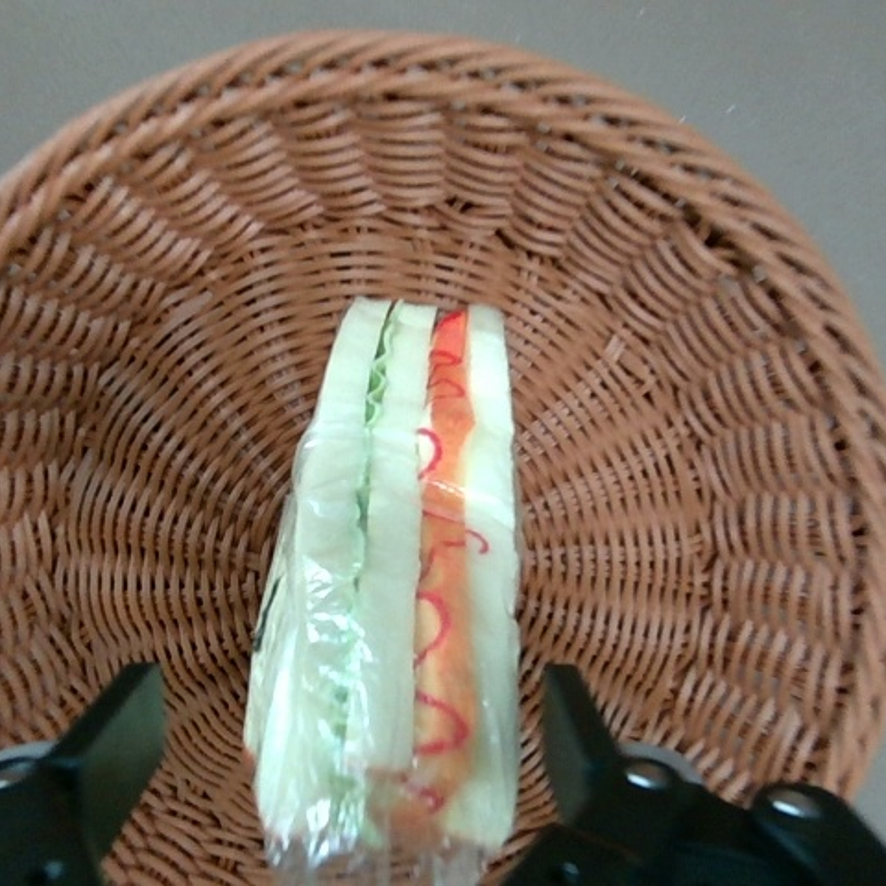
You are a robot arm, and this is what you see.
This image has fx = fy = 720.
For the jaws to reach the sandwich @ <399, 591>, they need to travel 0.01 m to the right, 0.03 m up and 0.01 m back.
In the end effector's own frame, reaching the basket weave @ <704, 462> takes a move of 0.11 m to the right, 0.04 m up and 0.08 m forward.
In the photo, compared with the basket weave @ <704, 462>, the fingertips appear lower.
